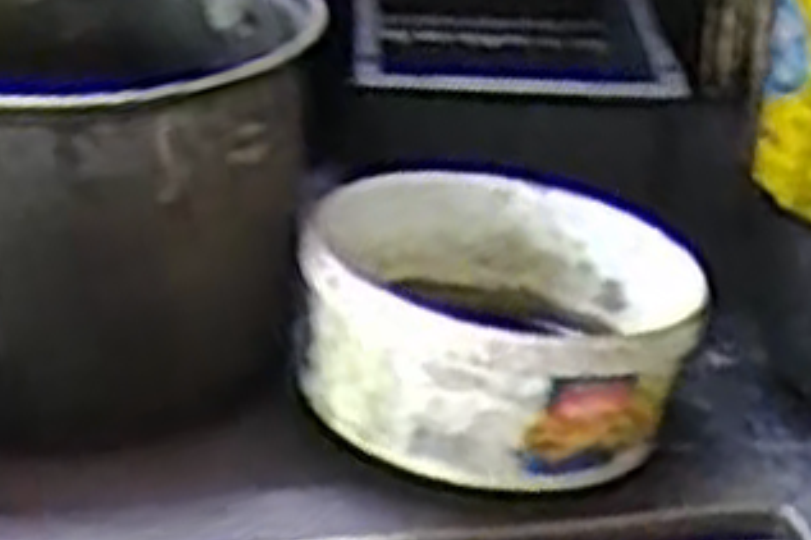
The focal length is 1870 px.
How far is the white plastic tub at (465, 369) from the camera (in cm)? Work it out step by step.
Edges: (296, 330), (705, 330)
Actual size ~ 21.0 cm
Size in the image = 705 - 296 = 409 px
Depth = focal length * actual size / size in the image = 1870 * 21.0 / 409 = 96.0 cm
